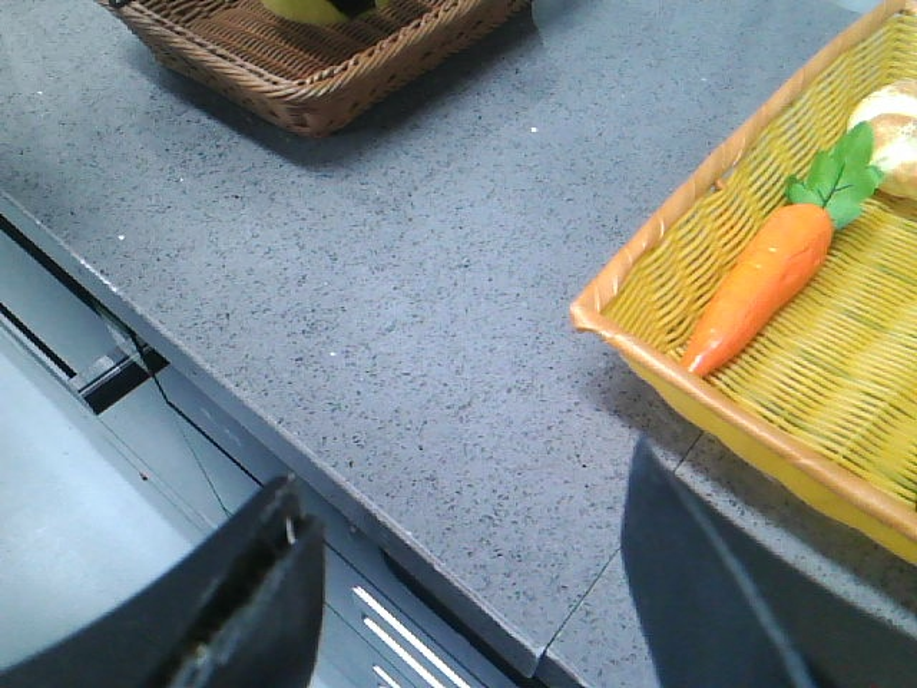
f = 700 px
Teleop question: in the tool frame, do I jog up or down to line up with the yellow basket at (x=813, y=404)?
down

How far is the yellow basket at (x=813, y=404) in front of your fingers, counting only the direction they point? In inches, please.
approximately 9.0 in

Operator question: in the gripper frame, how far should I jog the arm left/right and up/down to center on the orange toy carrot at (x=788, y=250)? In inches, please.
right 6.9 in, down 1.0 in

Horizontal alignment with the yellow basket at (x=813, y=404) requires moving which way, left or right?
right

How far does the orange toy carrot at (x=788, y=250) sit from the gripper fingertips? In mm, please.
approximately 329 mm

